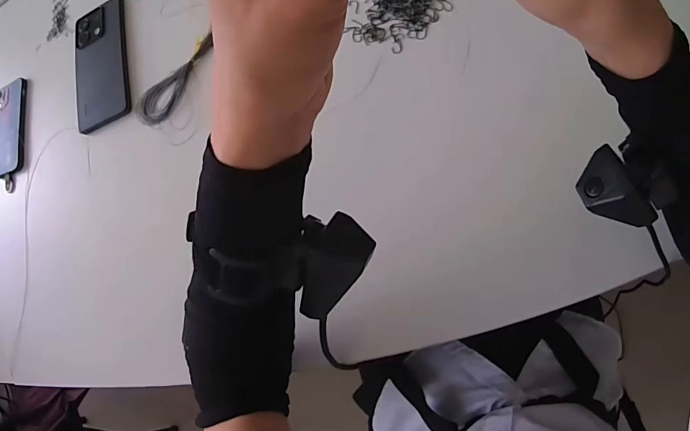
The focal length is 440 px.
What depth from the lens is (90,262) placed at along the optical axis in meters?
0.423

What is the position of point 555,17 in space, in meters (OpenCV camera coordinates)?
(0.082, -0.073, 0.142)

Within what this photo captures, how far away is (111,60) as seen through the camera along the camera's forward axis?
420mm

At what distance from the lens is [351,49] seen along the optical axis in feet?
1.231

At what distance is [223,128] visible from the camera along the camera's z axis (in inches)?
7.15

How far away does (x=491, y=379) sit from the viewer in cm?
45.9

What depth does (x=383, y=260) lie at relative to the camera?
378 millimetres

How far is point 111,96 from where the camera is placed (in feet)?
1.364

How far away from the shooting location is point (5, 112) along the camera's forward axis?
1.502 feet

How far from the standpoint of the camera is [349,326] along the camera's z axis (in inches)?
14.84

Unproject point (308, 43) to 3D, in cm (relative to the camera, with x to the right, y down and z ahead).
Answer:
(-1.4, -6.5, 15.7)
